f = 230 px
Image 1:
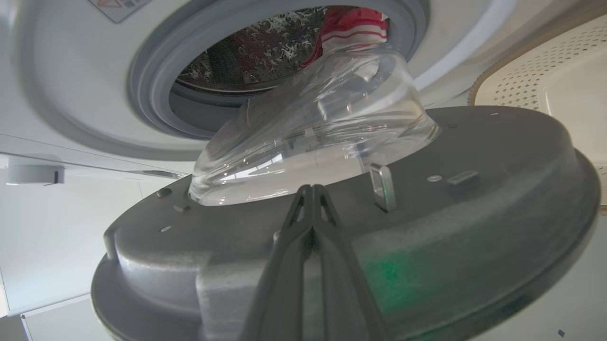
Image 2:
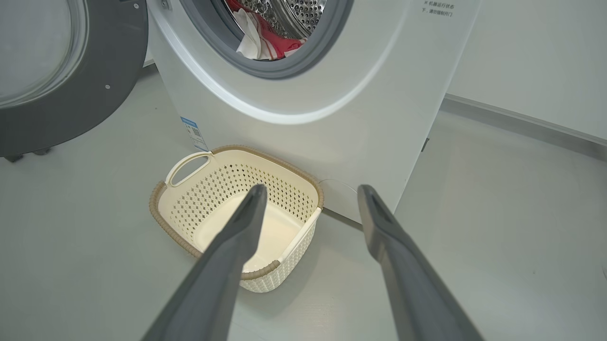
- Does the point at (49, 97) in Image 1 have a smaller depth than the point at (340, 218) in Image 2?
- yes
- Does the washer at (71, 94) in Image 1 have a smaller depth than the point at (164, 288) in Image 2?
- yes
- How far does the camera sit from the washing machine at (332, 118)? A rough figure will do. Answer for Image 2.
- 33 cm
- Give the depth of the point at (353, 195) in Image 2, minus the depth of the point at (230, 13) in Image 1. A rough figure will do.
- 27 cm
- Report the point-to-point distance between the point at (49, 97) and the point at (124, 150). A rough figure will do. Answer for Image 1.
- 13 cm
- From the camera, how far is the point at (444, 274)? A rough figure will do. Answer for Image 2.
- 40 cm
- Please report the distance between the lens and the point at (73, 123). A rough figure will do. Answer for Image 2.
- 36 cm
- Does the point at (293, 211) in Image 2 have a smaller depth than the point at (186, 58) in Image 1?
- no
